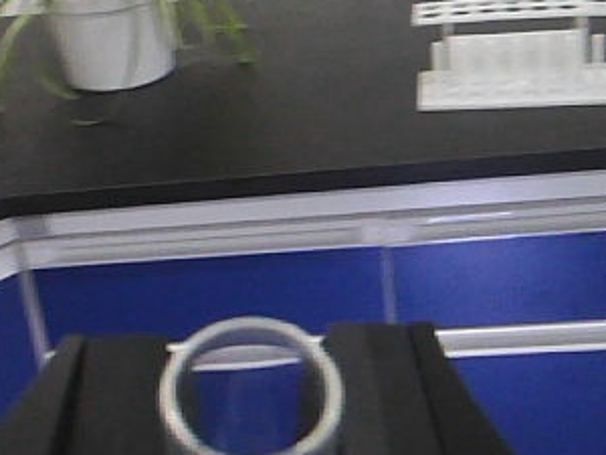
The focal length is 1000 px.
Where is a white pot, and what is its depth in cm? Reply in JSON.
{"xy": [114, 43], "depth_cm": 124.5}
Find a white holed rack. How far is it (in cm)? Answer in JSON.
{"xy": [491, 69], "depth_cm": 111.9}
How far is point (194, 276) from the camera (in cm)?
108.5
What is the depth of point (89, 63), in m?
1.264
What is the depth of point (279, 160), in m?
1.024
